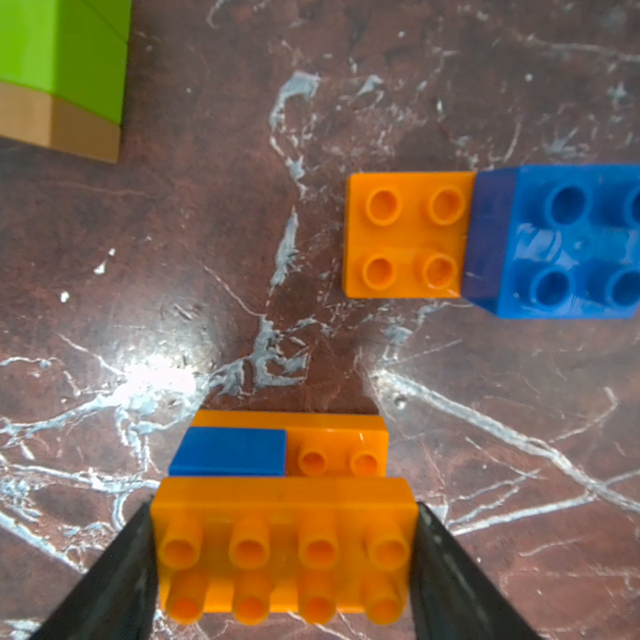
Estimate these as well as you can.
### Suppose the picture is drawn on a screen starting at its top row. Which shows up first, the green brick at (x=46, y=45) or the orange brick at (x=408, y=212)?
the green brick

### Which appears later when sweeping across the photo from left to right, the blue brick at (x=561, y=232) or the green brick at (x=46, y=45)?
the blue brick

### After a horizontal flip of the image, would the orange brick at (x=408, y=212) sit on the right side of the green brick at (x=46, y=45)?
no

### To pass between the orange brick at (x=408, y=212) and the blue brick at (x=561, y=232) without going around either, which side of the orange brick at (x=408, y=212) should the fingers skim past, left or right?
right

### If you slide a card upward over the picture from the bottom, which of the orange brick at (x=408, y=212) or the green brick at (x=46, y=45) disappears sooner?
the orange brick

